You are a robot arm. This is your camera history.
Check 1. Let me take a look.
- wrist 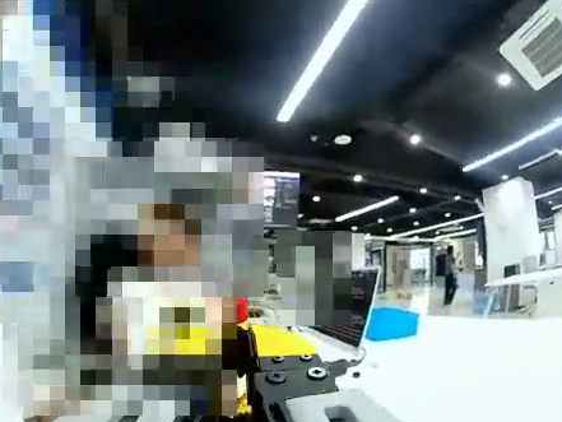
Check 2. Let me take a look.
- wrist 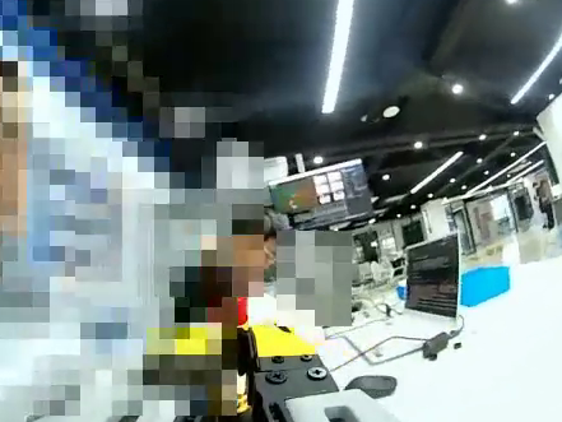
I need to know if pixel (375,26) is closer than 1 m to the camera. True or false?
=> False.
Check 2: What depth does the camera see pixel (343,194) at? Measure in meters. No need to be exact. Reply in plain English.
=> Roughly 1.6 m from the viewpoint.
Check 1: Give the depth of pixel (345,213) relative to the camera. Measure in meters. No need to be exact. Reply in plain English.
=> Its depth is about 5.8 m.
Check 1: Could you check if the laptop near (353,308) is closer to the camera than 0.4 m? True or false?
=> False.
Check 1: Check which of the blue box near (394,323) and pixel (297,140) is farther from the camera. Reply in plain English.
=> Pixel (297,140) is deeper.
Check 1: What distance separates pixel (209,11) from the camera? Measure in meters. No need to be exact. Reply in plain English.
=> It's 1.6 m away.
